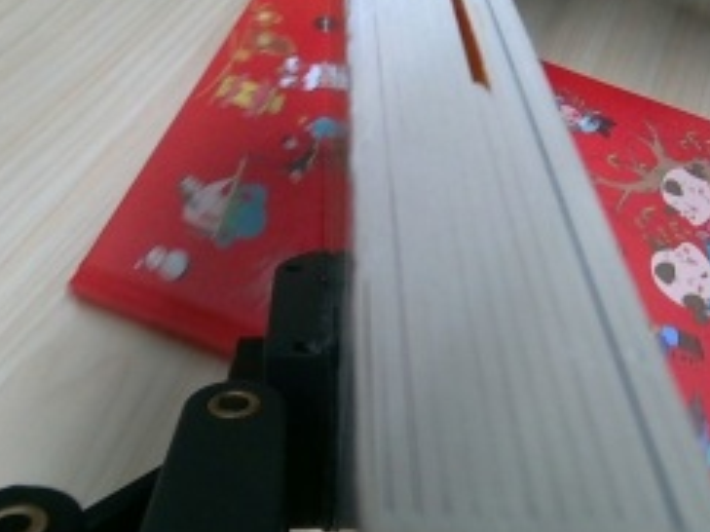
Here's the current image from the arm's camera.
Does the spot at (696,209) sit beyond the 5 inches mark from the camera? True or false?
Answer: true
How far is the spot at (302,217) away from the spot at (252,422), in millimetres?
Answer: 147 millimetres
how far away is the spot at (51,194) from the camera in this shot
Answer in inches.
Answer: 8.7 inches
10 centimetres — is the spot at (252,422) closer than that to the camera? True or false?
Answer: true
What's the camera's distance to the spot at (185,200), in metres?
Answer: 0.217 metres
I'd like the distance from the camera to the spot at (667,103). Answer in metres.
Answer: 0.296 metres
